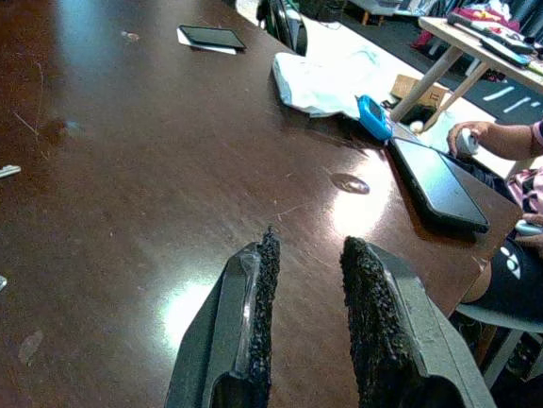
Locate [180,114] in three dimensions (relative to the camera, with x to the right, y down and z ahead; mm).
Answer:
(-89, -87, 375)

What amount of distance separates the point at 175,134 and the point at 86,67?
0.424 feet

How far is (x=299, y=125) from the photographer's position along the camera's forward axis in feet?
1.423

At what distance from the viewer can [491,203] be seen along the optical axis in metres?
0.430

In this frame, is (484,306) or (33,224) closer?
(33,224)

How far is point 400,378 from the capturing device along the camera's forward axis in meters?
0.068

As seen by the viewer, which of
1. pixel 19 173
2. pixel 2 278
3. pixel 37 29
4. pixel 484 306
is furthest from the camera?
pixel 484 306

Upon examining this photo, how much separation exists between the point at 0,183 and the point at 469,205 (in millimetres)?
400

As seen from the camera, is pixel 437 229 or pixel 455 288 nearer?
pixel 455 288

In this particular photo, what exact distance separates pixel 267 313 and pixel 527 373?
1173 millimetres

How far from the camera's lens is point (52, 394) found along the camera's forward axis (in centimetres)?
16.8

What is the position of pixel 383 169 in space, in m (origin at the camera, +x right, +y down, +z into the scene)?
(0.122, -0.038, 0.416)

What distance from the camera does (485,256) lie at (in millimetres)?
350

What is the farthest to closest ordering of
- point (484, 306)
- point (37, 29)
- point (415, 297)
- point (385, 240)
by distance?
point (484, 306), point (37, 29), point (385, 240), point (415, 297)

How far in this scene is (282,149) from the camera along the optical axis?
1.258ft

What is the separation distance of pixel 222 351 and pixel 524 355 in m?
1.213

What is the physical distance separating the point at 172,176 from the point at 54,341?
0.494 ft

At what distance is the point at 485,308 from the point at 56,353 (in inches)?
28.99

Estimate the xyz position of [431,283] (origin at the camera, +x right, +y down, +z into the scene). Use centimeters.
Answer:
(12.5, 6.3, 29.7)

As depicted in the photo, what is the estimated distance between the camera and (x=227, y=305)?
0.079 metres

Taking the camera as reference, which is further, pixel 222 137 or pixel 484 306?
pixel 484 306

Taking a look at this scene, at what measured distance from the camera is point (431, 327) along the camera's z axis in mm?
73

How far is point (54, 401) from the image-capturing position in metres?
0.166
